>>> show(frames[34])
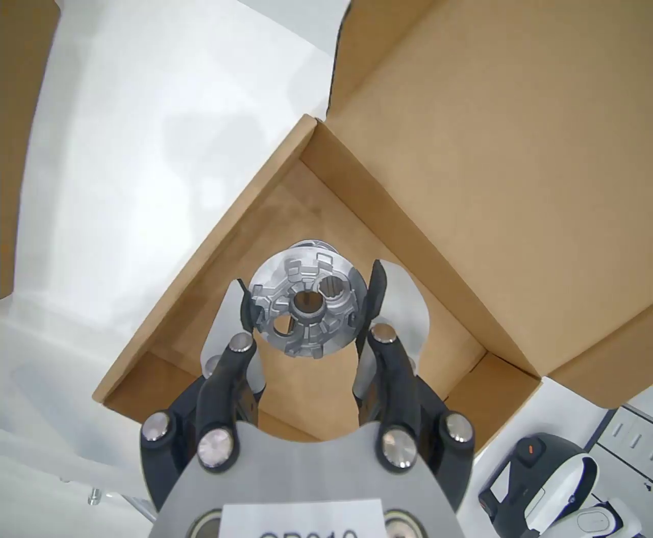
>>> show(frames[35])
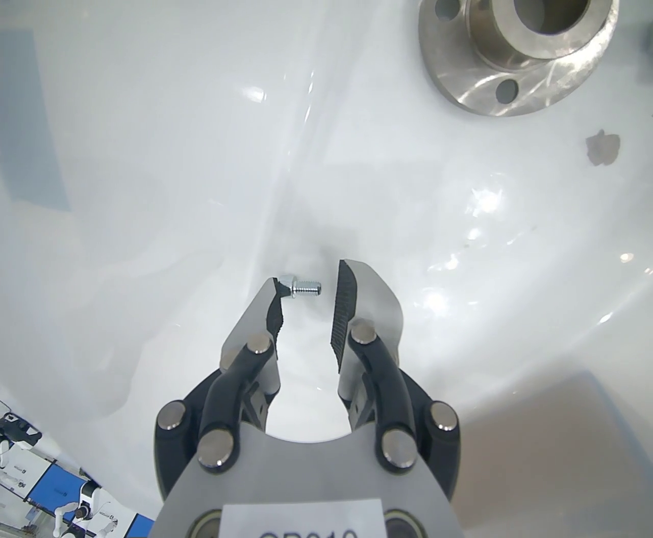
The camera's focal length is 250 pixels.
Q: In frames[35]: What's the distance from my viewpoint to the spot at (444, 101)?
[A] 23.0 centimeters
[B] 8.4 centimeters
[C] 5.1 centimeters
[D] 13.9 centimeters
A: B
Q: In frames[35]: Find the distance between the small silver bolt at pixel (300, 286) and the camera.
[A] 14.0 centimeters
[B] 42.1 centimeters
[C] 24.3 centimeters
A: A
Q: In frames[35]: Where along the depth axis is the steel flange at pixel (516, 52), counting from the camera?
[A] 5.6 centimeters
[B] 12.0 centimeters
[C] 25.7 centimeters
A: A
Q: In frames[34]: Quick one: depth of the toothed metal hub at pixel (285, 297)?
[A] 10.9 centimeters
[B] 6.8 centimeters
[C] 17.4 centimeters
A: A
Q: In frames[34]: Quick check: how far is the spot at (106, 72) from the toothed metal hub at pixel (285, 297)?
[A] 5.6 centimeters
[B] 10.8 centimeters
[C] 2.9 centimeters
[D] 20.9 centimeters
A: D
